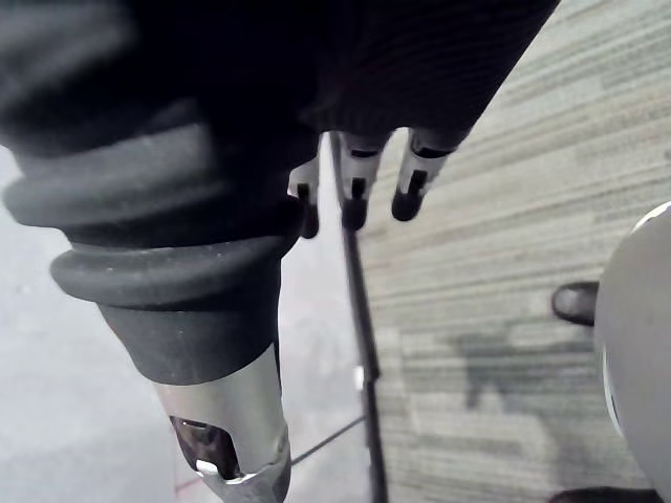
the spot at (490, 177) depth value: 58.8 centimeters
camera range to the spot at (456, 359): 60.4 centimeters
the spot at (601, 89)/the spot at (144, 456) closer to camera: The spot at (144, 456)
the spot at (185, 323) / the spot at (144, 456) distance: 33.0 centimeters
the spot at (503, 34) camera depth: 5.8 centimeters
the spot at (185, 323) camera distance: 6.2 centimeters
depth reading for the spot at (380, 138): 11.1 centimeters
